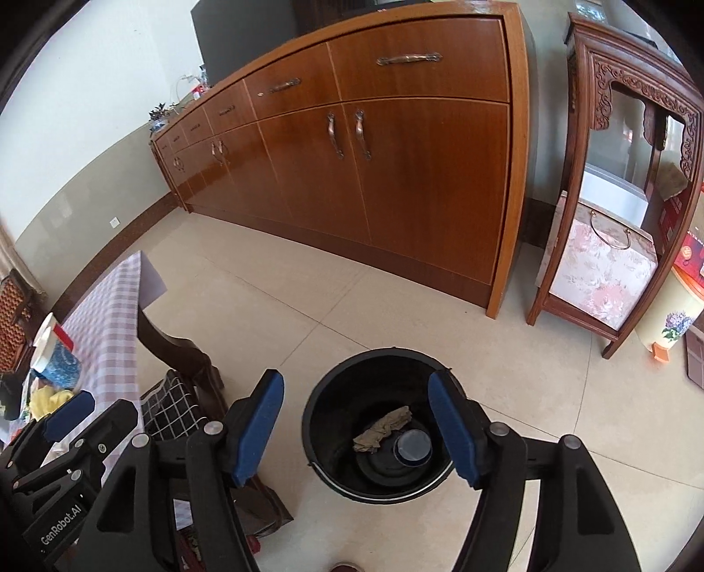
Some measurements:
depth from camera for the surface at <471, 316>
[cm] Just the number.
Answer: 71.4
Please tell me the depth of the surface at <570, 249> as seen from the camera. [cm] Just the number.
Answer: 46.3
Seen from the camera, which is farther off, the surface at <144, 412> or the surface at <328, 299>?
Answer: surface at <328, 299>
